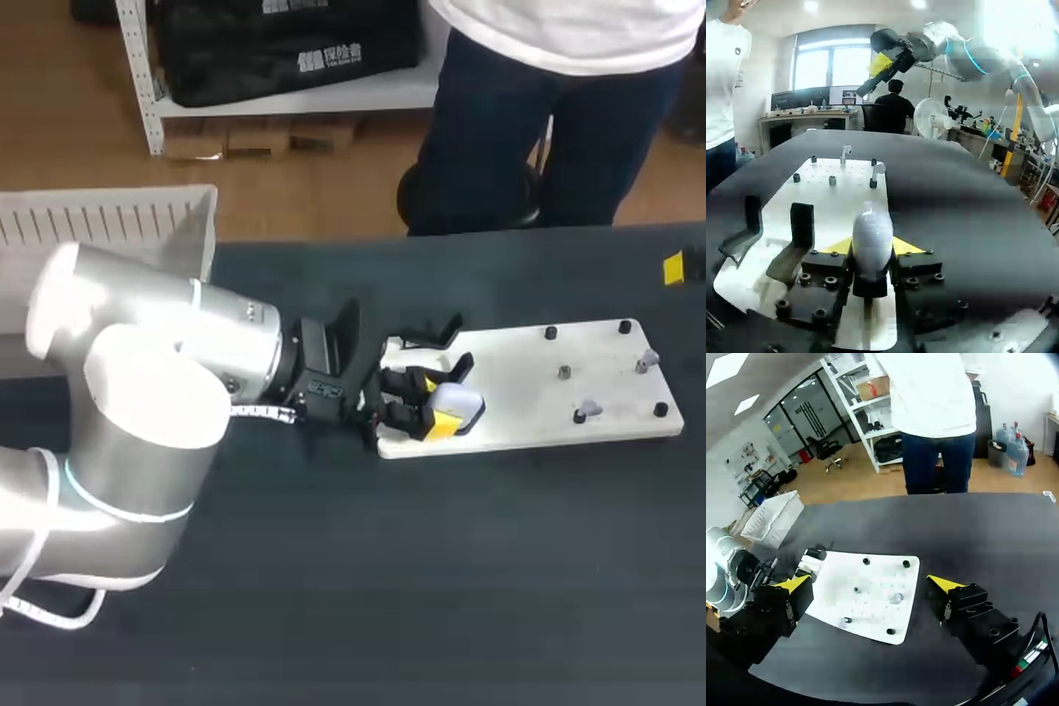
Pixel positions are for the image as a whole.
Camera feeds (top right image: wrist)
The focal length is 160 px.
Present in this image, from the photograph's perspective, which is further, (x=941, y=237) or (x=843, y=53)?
(x=843, y=53)

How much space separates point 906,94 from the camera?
251.3 centimetres

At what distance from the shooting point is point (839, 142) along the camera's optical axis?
1.488 ft

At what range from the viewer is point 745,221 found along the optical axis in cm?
13.0

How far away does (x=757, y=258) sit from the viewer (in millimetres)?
89

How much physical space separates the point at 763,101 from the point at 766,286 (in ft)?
10.35

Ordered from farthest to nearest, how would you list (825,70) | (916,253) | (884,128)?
(825,70) → (884,128) → (916,253)

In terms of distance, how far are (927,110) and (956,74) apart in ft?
2.61

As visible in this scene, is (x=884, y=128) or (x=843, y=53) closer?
(x=884, y=128)

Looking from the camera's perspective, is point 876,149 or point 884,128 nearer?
point 876,149

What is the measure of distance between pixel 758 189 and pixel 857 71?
116.90 inches

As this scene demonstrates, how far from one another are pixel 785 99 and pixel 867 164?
2828 millimetres

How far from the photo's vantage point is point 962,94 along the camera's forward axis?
2.40 meters

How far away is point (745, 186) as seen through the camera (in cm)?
19.3

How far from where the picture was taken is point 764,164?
0.904ft

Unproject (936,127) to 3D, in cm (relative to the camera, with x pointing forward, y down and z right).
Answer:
(107.1, -36.4, 40.2)

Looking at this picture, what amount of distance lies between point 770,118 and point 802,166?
2.53m

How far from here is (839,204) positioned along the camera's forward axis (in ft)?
0.59

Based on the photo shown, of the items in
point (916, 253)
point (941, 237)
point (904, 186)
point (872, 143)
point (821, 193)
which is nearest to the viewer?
point (916, 253)

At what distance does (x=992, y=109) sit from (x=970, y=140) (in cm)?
214.1

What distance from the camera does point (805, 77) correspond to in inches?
92.94

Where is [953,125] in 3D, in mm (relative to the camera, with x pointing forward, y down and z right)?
(1576, -575, 827)

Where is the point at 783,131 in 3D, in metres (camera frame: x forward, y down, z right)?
(2.519, -0.915, -1.936)
